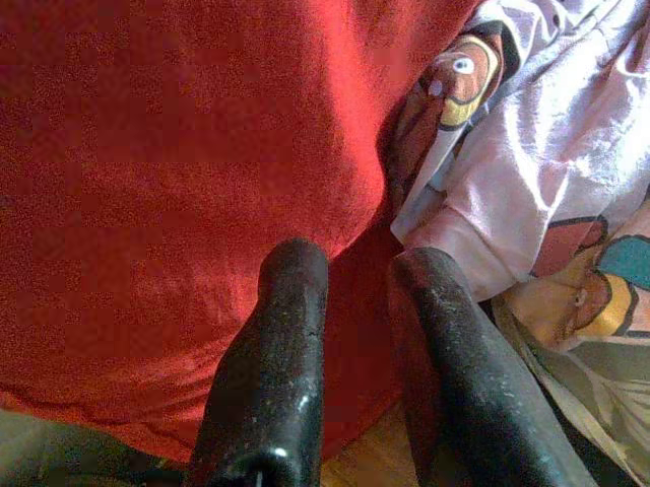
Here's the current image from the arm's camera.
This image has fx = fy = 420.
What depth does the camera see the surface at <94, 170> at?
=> 10.0 centimeters.
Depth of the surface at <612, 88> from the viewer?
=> 25.2 centimeters.
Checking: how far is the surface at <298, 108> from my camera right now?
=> 11.9 centimeters.
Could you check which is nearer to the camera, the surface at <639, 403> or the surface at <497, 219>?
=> The surface at <497, 219>.
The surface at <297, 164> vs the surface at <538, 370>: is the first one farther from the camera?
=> No.
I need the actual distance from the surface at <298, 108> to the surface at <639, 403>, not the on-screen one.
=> 35.6 centimeters.
